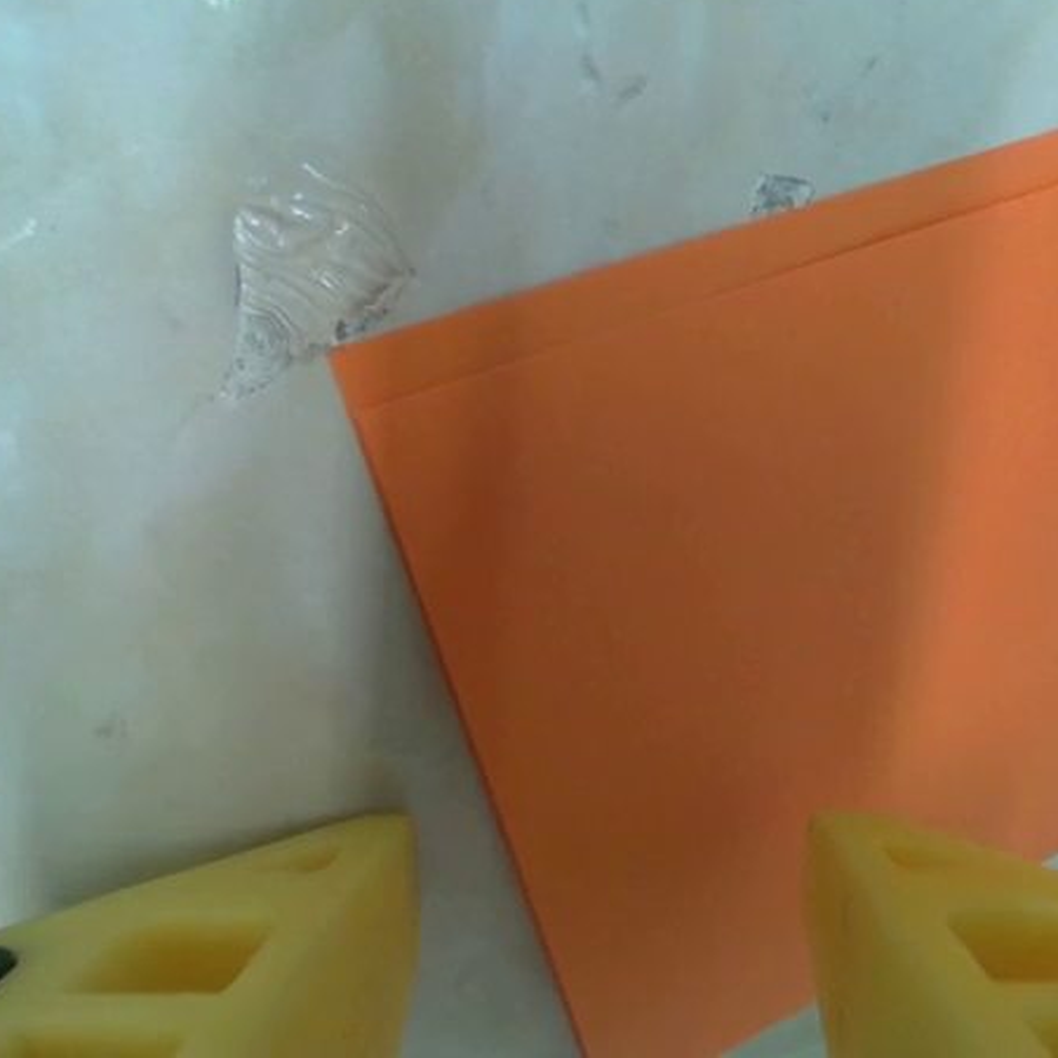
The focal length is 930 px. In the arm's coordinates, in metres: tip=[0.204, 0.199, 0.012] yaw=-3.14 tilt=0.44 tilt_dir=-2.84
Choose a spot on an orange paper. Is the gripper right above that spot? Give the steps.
Orange paper: at (929, 494)
Going straight down, the gripper lands at: (595, 823)
Gap right in the image ≈ 0.040 m
Gap up in the image ≈ 0.031 m
Image right, in the arm's axes = (cos(yaw), sin(yaw)) = (cos(-3.14), sin(-3.14)) = (-1.000, -0.002)
Image up, in the arm's axes = (-sin(yaw), cos(yaw)) = (0.002, -1.000)
Move = gap right × image right + gap up × image up = 0.040 × (-1.000, -0.002) + 0.031 × (0.002, -1.000) = (-0.040, -0.031) m
Target = tip + move = (0.204, 0.199) + (-0.040, -0.031) = (0.164, 0.168) m
Length of the move = √((-0.040)² + (-0.031)²) = 0.051 m
Lined up (within 0.02 m)? 0.051 ≥ 0.02, so no
